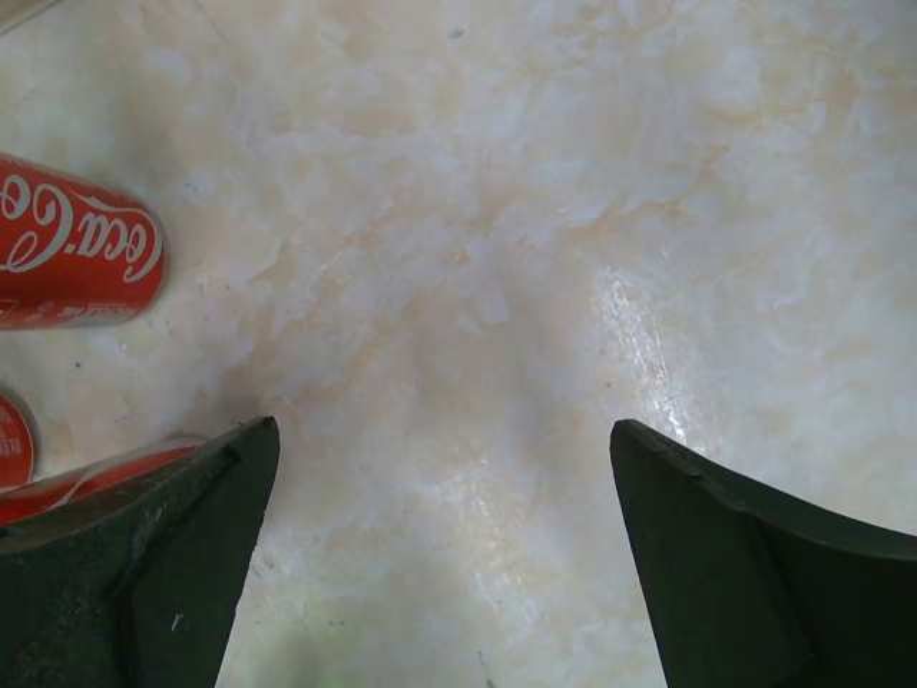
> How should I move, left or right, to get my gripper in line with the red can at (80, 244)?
left
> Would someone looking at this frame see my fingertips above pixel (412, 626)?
yes
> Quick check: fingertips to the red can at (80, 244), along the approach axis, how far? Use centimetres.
around 8.0 centimetres
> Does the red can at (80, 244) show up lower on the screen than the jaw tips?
no
